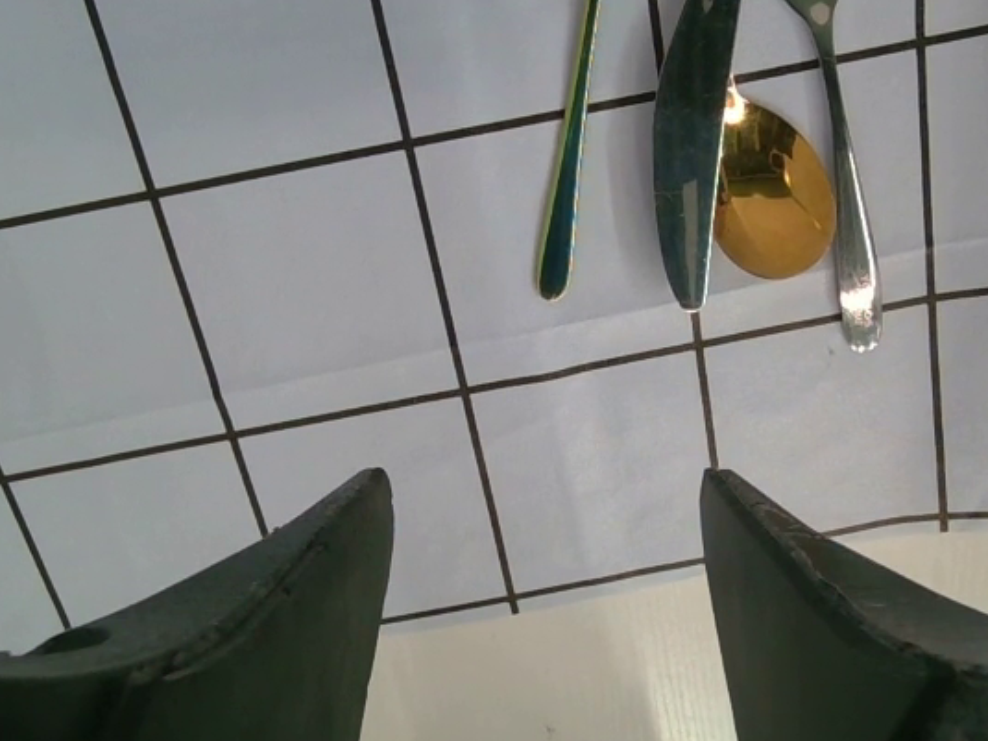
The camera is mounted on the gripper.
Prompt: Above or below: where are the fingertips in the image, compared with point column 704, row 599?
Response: Above.

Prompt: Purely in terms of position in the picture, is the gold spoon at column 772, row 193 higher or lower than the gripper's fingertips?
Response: Higher.

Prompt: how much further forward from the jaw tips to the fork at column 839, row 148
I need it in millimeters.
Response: 140 millimeters.

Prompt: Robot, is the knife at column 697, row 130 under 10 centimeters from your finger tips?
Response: Nope.

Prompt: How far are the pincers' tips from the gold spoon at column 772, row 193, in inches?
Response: 5.5 inches.

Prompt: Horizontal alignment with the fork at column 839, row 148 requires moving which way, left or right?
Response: Right.

